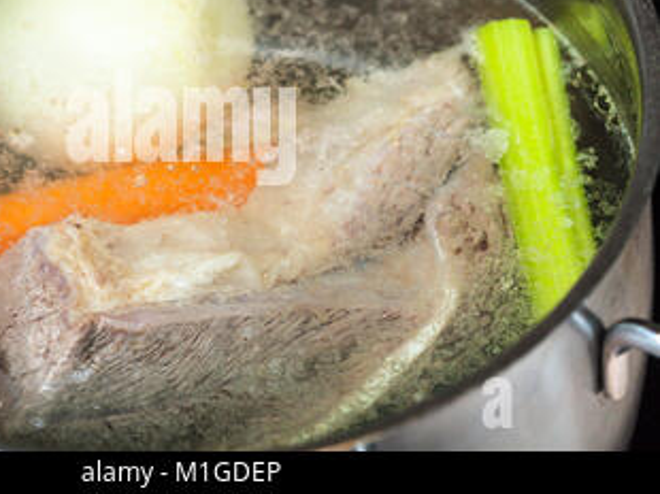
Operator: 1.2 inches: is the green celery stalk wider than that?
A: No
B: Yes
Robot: A
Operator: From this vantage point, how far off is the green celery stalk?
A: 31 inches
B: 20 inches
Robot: B
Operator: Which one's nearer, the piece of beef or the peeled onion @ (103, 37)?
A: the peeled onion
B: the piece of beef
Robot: B
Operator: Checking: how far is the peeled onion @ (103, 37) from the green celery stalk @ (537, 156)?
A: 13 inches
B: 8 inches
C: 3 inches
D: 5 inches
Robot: D
